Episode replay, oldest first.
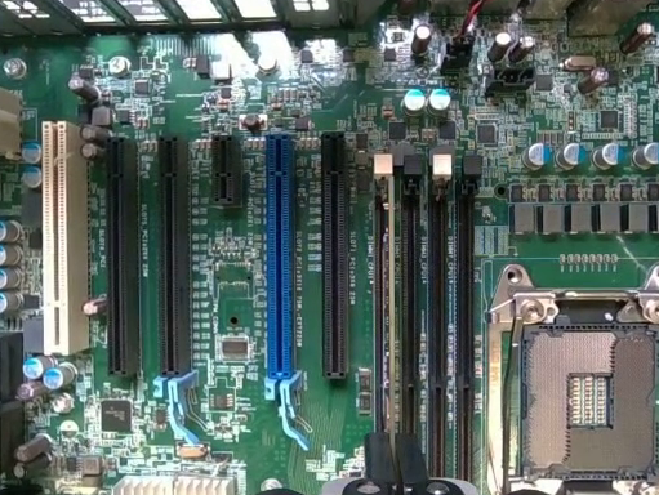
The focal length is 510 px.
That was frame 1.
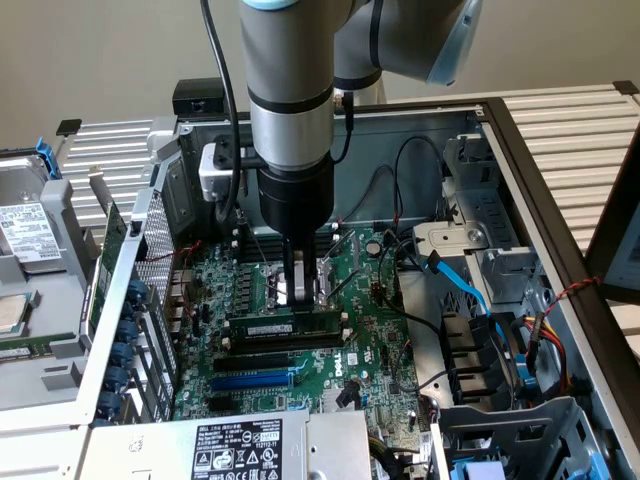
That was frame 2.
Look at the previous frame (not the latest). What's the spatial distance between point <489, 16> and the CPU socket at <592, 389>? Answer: 147 millimeters
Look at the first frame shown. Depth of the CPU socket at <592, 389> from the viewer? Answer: 185 millimeters
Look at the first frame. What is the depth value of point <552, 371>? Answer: 186 millimeters
